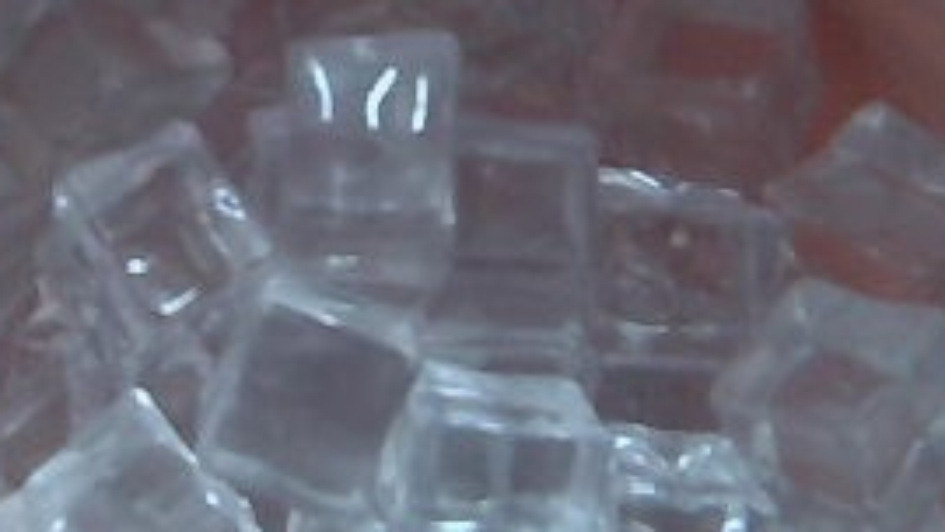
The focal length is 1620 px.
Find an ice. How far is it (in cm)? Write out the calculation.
Pixel: (901, 215)
Endpoints: (856, 284), (931, 134)
Apparent span = √((931 − 856)² + (284 − 134)²) = 168 px
Actual span ≈ 2.1 cm
Depth = focal length × actual span ÷ apparent span = 1620 × 2.1 ÷ 168 = 20.2 cm
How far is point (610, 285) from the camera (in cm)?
20.5
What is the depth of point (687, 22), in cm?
20.6
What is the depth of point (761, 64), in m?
0.205
